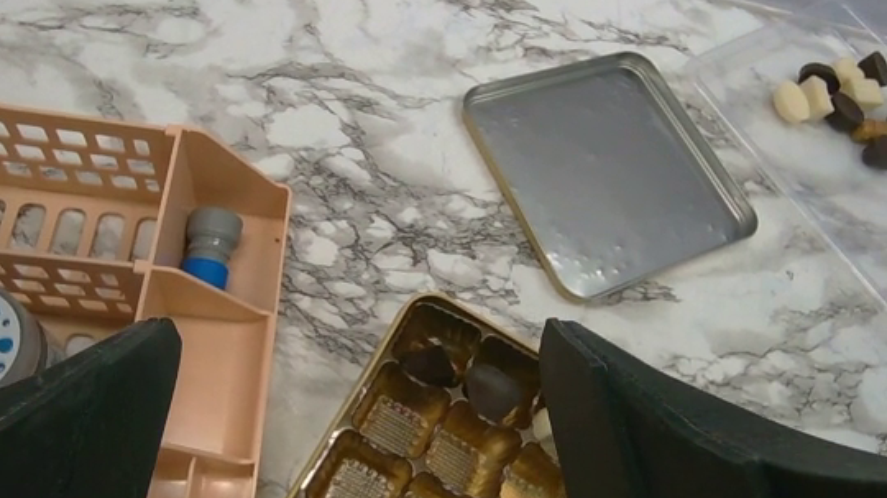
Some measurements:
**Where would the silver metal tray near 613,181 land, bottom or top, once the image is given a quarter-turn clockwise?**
Bottom.

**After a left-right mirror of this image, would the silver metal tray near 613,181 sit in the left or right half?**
Left.

